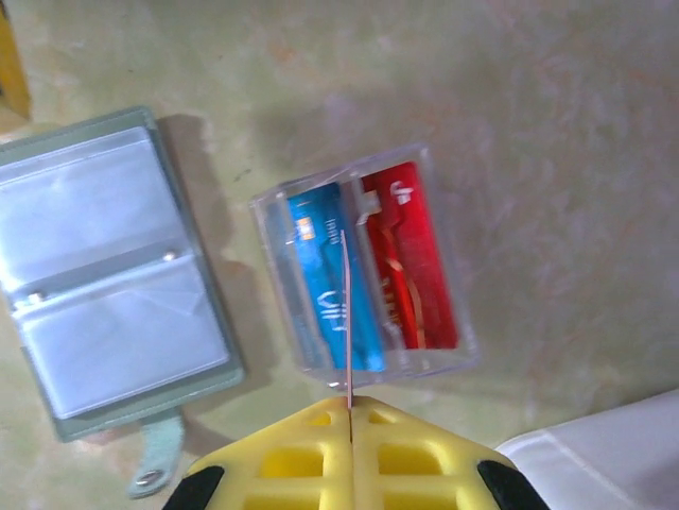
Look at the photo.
Query: If this image were mirrored top-to-bottom, would the blue credit card near (316,209) then be to the left or right of the red credit card near (418,302)?
Result: left
Query: If I tell a helper to swap the blue credit card near (316,209) with the red credit card near (418,302), in which direction would they carry the blue credit card near (316,209) across the image, left or right?
Result: right
